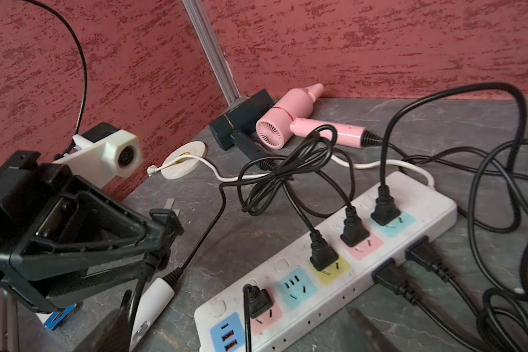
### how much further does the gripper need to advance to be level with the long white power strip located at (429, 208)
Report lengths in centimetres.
18.2 centimetres.

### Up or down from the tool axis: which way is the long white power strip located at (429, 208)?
Down.

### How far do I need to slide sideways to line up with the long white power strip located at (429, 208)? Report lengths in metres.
0.207 metres right.

